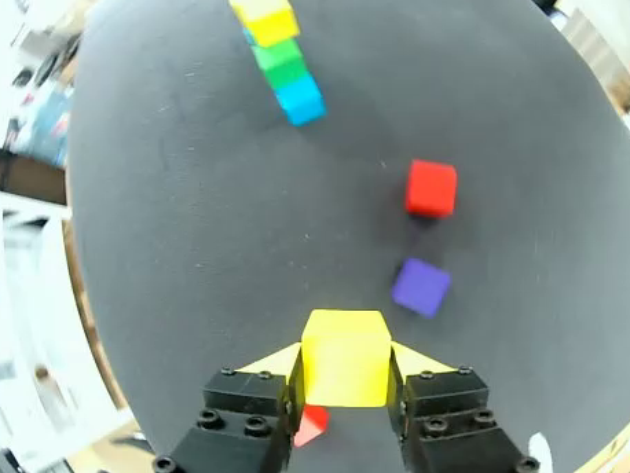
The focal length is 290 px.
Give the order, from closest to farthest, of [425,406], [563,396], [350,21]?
[425,406]
[563,396]
[350,21]

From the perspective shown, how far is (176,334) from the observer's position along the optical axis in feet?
0.80

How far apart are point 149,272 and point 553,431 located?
1.450 feet

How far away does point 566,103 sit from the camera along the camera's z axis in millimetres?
191

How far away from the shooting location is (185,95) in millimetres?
266

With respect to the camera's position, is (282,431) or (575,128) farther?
(575,128)

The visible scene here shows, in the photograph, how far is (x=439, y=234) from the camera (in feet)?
0.69

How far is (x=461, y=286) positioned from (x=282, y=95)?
0.671ft

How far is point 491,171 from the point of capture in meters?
0.20

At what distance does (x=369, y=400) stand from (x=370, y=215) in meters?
0.15

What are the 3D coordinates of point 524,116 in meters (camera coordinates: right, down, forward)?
(0.192, -0.114, 0.200)

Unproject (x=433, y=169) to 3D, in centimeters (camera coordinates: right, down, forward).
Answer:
(8.2, -4.7, 18.6)

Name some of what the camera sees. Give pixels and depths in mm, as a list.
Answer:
- yellow cube (345,359): 91 mm

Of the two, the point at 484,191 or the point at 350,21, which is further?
the point at 350,21

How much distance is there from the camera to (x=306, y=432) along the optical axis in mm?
187

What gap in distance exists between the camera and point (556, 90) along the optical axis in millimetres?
194

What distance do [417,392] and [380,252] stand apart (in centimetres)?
15.1

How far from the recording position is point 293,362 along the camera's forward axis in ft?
0.31
